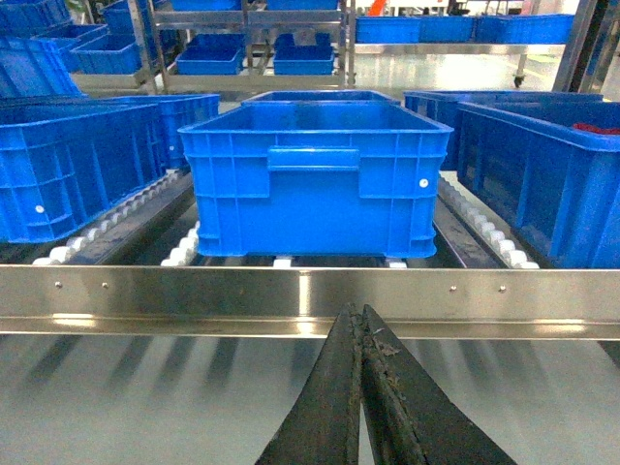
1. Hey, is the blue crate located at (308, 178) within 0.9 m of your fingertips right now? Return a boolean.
true
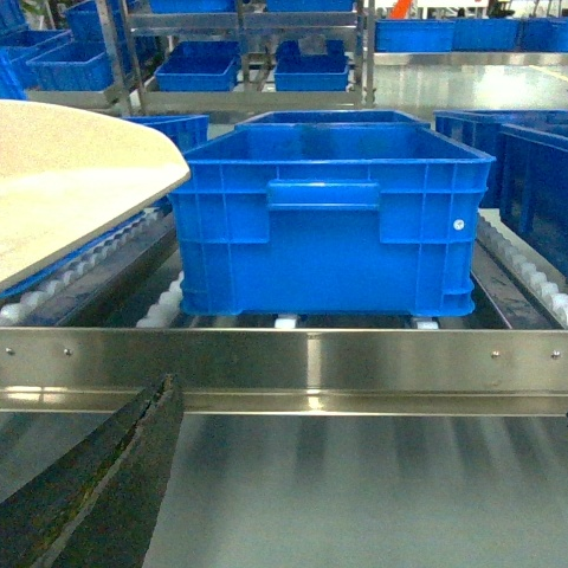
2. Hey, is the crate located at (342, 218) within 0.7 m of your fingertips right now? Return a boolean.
true
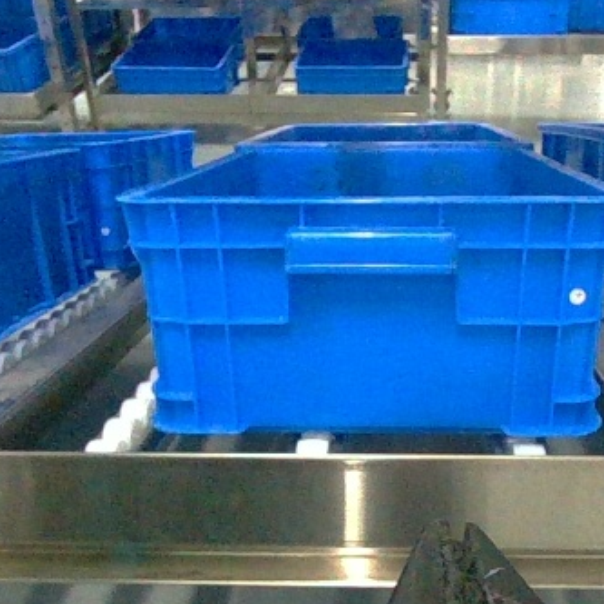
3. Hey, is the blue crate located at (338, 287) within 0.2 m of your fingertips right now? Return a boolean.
false
